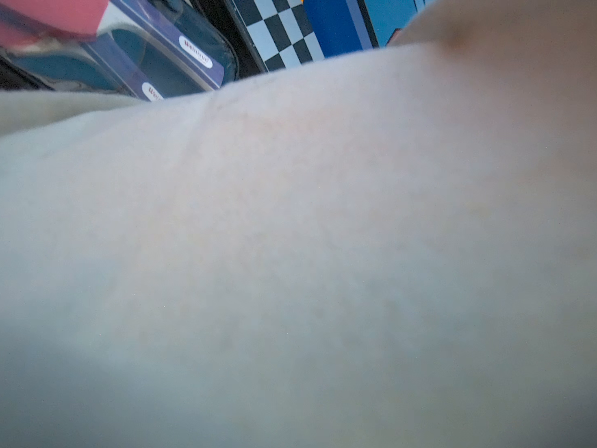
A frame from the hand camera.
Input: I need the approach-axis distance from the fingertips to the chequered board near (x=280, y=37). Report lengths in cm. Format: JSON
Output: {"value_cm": 34.8}
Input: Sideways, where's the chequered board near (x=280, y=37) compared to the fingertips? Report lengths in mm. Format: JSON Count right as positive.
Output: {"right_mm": 14}
